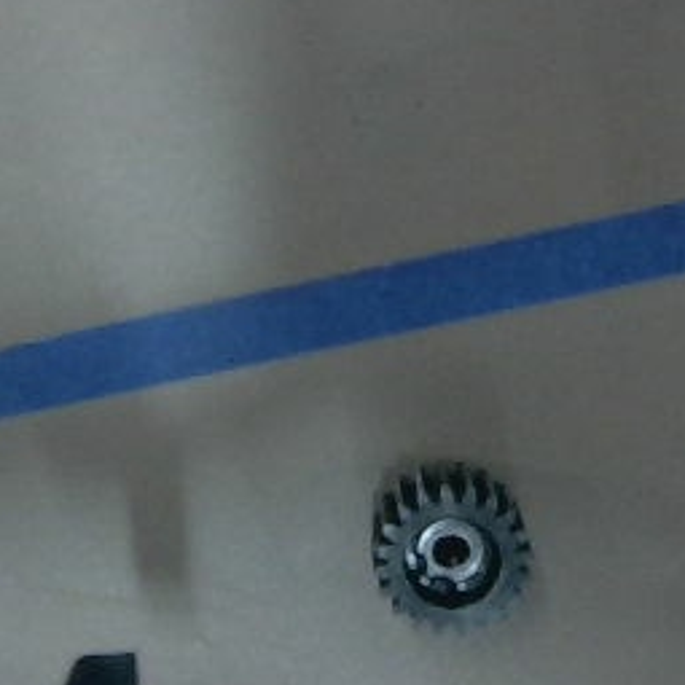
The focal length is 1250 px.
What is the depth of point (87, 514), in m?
0.177
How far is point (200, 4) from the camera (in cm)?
16.6
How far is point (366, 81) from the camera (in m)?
0.168
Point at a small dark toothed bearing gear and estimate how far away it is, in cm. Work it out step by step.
Pixel: (452, 552)
Edge pixels: (452, 463), (452, 627)
Span in pixels = 627 - 463 = 164 px
Physical span ≈ 2.3 cm
Depth = focal length · physical span / span in pixels = 1250 · 2.3 / 164 = 17.5 cm
